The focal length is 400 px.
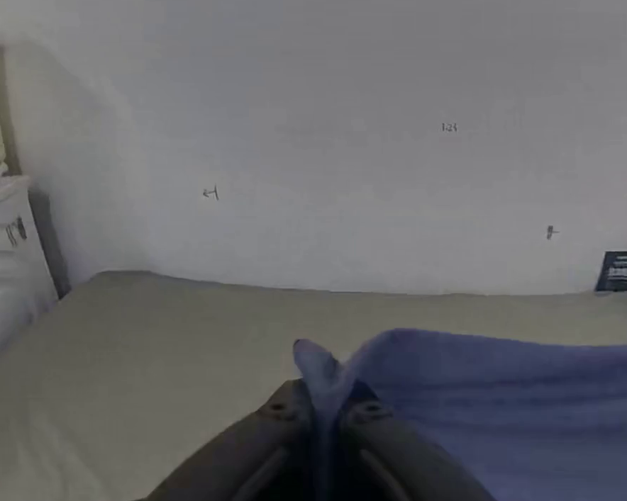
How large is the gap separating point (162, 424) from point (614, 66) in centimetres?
133.8

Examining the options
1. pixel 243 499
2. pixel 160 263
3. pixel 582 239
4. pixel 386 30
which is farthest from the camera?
pixel 160 263

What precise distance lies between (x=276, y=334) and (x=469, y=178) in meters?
0.626

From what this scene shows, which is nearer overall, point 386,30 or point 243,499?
point 243,499

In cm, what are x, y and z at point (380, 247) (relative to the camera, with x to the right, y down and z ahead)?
(18.4, -0.7, 109.6)

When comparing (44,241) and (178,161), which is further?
(44,241)

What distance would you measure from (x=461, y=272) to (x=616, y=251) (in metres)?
0.513

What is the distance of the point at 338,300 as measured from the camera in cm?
108.5

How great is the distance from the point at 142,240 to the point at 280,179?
0.507 meters

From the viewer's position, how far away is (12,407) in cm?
67.4

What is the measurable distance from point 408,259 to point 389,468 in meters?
1.054

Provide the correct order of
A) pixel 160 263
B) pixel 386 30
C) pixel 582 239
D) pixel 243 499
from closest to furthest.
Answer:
pixel 243 499 → pixel 386 30 → pixel 582 239 → pixel 160 263

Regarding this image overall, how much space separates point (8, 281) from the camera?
0.962m

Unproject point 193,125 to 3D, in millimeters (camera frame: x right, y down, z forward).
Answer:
(-322, -331, 1010)

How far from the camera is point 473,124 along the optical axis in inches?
35.96

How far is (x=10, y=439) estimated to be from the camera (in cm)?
60.0

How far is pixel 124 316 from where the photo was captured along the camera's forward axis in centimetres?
99.4

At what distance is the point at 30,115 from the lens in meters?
1.058

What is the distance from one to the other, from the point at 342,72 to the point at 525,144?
0.502 m

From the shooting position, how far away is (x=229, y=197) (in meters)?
1.092

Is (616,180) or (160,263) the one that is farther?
(160,263)

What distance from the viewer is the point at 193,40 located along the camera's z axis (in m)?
0.906

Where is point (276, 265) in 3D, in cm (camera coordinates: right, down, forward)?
(-10.8, 4.4, 116.6)
